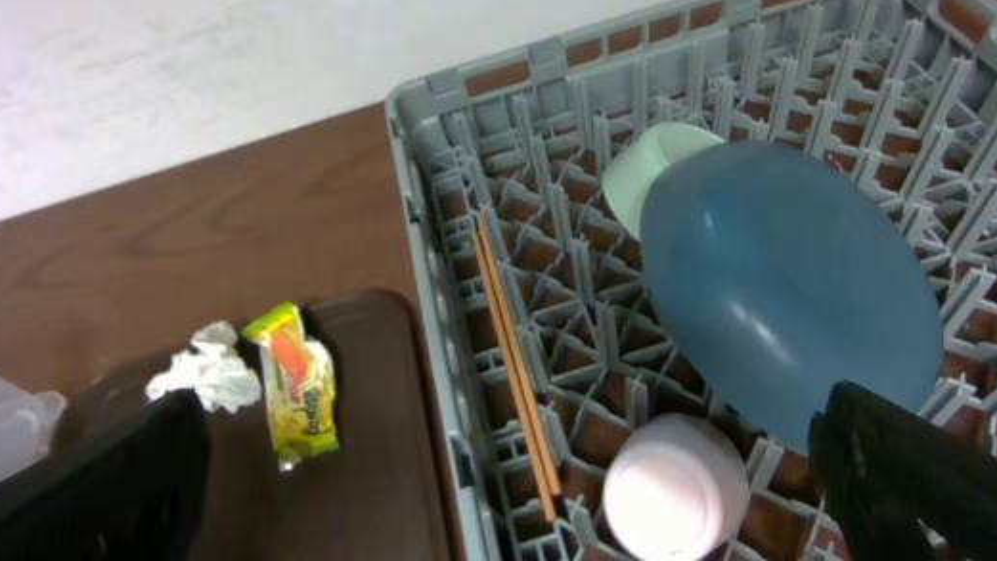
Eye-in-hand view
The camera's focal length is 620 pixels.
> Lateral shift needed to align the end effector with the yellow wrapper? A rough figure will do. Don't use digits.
Left: sixteen centimetres.
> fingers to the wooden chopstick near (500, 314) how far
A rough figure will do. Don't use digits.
Thirty-eight centimetres.
